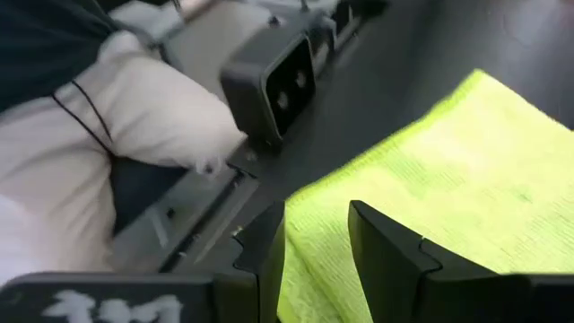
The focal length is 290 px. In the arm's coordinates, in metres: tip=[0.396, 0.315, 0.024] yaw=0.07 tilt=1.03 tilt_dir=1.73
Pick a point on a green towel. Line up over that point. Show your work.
Green towel: pixel (467, 176)
Spot straight below the gripper: (318, 232)
Error right in the image ≈ 0.069 m
Error up in the image ≈ 0.023 m
Image right, in the arm's axes = (cos(yaw), sin(yaw)) = (cos(0.07), sin(0.07)) = (0.998, 0.070)
Image up, in the arm's axes = (-sin(yaw), cos(yaw)) = (-0.070, 0.998)
Move = error right × image right + error up × image up = 0.069 × (0.998, 0.070) + 0.023 × (-0.070, 0.998) = (0.067, 0.028) m
New position = tip + move = (0.396, 0.315) + (0.067, 0.028) = (0.463, 0.343) m
Distance to move = √(0.067² + 0.028²) = 0.073 m
Already lined up (within 0.02 m)? 0.073 ≥ 0.02, so no
